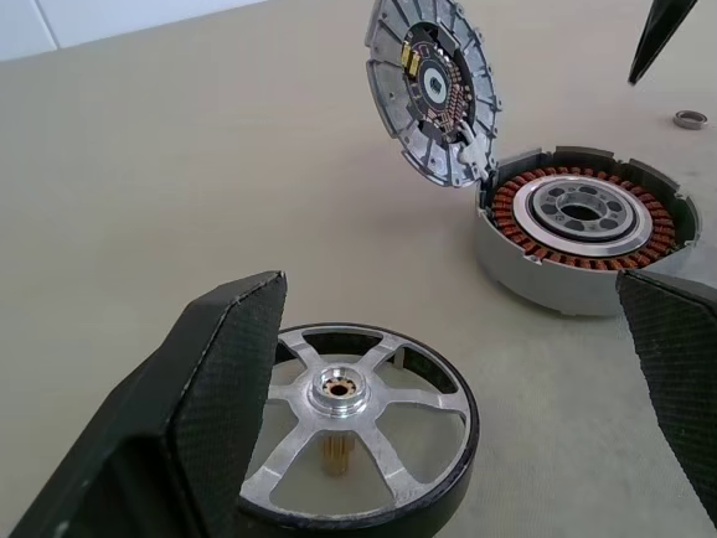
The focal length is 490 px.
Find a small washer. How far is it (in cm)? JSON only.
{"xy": [690, 119], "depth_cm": 33.0}
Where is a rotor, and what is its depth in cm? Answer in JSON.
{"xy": [354, 422], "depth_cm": 13.4}
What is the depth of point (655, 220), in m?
0.214
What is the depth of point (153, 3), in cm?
51.7
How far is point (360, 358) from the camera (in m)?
0.155
